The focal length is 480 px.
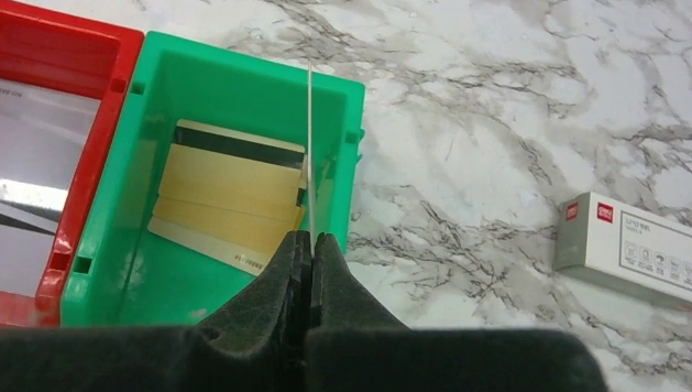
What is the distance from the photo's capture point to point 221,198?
0.30 m

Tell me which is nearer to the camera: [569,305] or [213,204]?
[213,204]

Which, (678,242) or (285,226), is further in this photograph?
(678,242)

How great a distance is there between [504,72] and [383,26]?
0.11 metres

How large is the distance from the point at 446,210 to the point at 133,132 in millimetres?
214

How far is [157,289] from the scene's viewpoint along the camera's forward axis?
276 millimetres

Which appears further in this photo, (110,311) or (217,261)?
(217,261)

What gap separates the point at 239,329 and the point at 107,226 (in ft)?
0.54

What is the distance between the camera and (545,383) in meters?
0.03

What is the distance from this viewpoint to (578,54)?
0.42 meters

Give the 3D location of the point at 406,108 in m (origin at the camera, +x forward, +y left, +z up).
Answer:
(0.361, -0.046, 0.066)

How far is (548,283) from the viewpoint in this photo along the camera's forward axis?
1.142ft

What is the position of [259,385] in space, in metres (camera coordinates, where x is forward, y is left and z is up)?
(0.049, 0.009, -0.019)

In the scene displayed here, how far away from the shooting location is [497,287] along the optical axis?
0.34 meters

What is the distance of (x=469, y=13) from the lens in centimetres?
40.6

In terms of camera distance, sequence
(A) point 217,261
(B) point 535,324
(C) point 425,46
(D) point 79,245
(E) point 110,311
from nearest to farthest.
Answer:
(D) point 79,245
(E) point 110,311
(A) point 217,261
(B) point 535,324
(C) point 425,46

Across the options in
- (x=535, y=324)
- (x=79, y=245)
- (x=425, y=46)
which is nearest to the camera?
(x=79, y=245)

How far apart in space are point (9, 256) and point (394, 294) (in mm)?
230

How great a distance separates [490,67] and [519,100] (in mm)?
36

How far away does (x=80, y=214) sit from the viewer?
210mm

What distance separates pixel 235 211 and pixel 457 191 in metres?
0.16

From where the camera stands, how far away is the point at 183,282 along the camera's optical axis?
0.28m

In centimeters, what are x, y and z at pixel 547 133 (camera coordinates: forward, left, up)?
(38.8, -16.3, 5.1)
